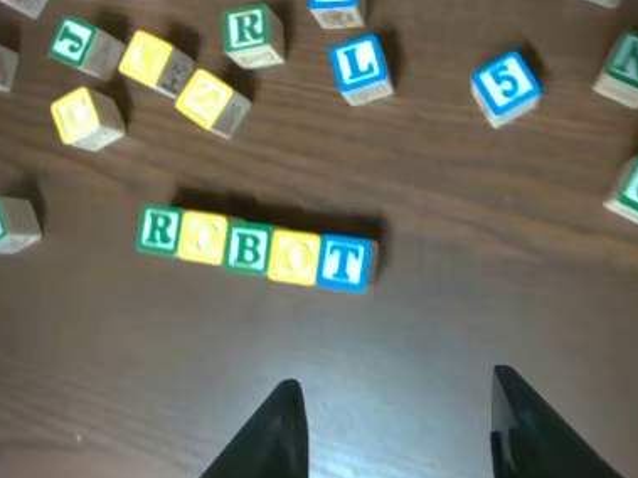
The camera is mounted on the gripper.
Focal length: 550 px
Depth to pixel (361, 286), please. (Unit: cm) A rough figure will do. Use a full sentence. Pixel (361, 286) is at a depth of 32 cm.
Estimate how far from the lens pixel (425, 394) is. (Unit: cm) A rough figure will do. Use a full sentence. Looking through the camera, pixel (425, 394) is about 34 cm away.
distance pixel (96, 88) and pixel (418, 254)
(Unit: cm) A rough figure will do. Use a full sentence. Measured point to point, pixel (96, 88) and pixel (418, 254) are 26 cm apart.
